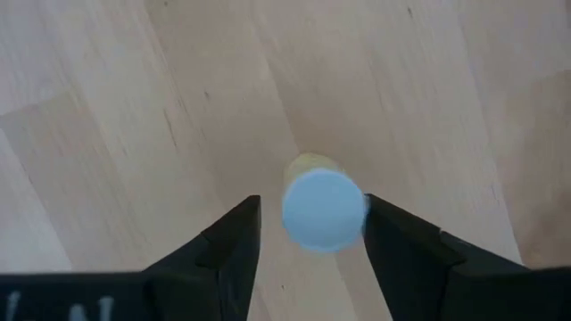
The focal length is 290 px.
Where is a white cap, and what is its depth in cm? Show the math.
Location: (324, 201)
Edge pixels: (283, 200), (364, 220)
Span in pixels = sqrt((364 - 283)**2 + (220 - 200)**2) = 83 px
Real span ~ 2.5 cm
Distance from the camera = focal length * real span / span in pixels = 290 * 2.5 / 83 = 8.7 cm
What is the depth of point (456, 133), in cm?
14.4
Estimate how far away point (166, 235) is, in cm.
15.7
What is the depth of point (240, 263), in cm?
7.2
